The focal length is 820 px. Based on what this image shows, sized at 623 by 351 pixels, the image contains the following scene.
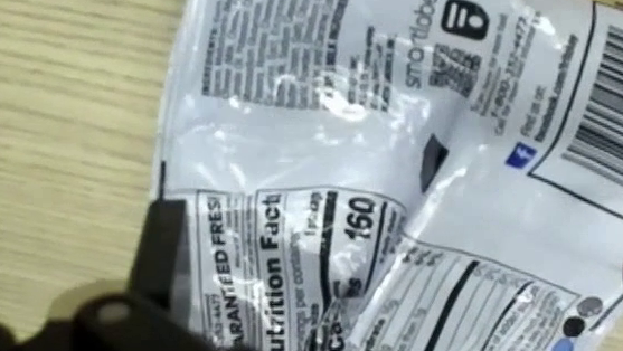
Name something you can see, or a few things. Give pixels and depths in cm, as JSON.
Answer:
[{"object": "crumpled squarish silver-foil snack bag", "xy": [384, 145], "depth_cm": 18.4}]

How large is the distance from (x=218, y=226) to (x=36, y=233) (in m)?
0.065

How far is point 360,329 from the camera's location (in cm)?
18.4

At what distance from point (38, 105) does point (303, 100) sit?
7.9 cm

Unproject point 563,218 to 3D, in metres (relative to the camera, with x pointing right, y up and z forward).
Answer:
(0.055, -0.009, 0.185)

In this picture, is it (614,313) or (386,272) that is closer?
(386,272)

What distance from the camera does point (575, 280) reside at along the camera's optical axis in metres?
0.197

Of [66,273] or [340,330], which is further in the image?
[66,273]

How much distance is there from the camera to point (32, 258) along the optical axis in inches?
9.03

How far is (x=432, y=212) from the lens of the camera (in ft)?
0.569

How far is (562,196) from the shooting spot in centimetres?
18.1

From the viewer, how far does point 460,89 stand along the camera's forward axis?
0.169 meters

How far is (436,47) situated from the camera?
0.168m

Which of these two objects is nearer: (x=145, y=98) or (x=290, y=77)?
(x=290, y=77)

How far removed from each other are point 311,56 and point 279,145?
23 mm

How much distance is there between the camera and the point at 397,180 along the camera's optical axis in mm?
186

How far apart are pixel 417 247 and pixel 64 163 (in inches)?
3.97

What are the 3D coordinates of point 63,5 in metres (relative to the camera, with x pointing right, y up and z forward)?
(-0.064, 0.044, 0.203)
